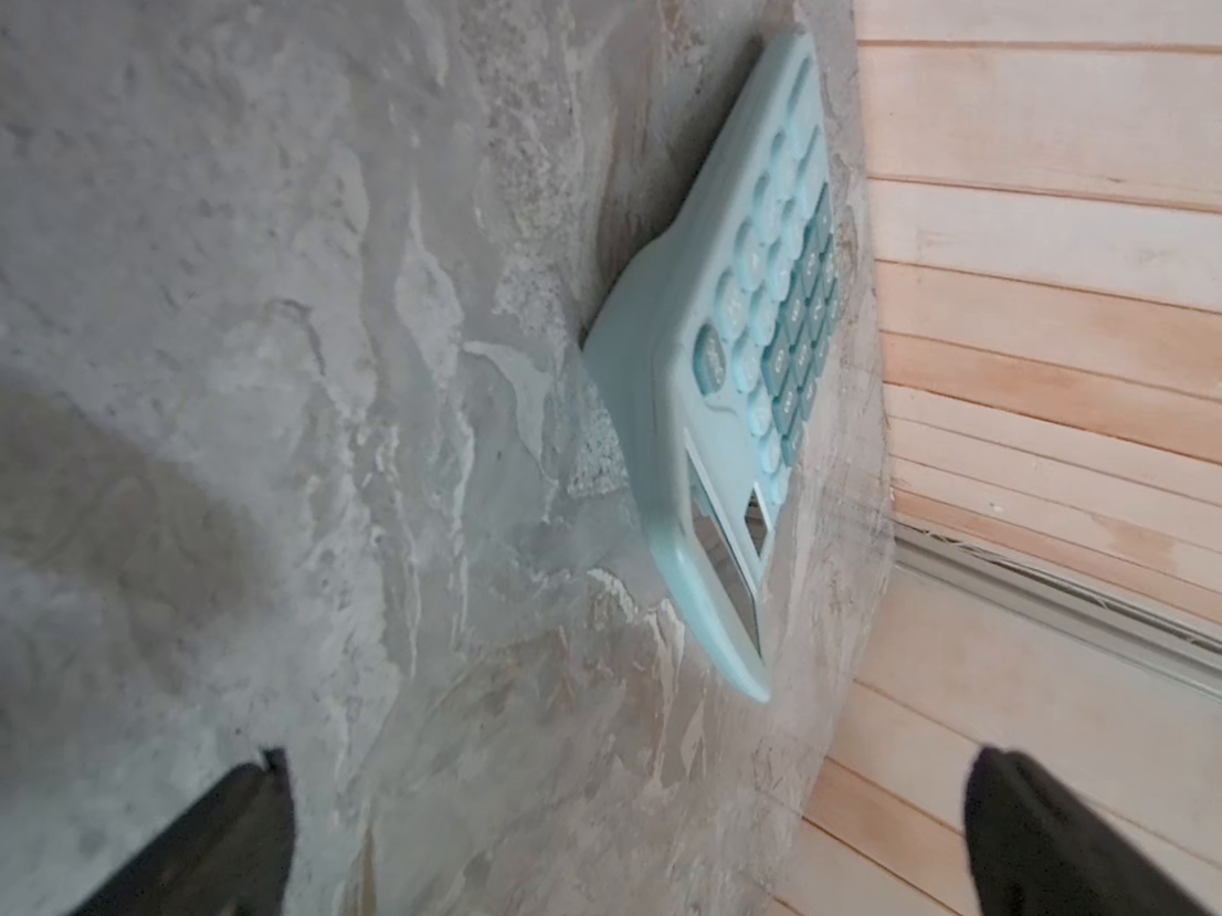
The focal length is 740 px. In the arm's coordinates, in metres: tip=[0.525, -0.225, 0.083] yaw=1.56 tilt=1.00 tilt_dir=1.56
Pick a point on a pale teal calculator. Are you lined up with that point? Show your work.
Pale teal calculator: at (709, 335)
Going straight down, the gripper lands at: (323, 591)
Error right in the image ≈ 0.080 m
Error up in the image ≈ 0.020 m
Image right, in the arm's axes = (cos(yaw), sin(yaw)) = (cos(1.56), sin(1.56)) = (0.011, 1.000)
Image up, in the arm's axes = (-sin(yaw), cos(yaw)) = (-1.000, 0.011)
Move = error right × image right + error up × image up = 0.080 × (0.011, 1.000) + 0.020 × (-1.000, 0.011) = (-0.019, 0.080) m
New position = tip + move = (0.525, -0.225) + (-0.019, 0.080) = (0.506, -0.145) m
Distance to move = √((-0.019)² + 0.080²) = 0.082 m
Lined up (within 0.02 m)? 0.082 ≥ 0.02, so no
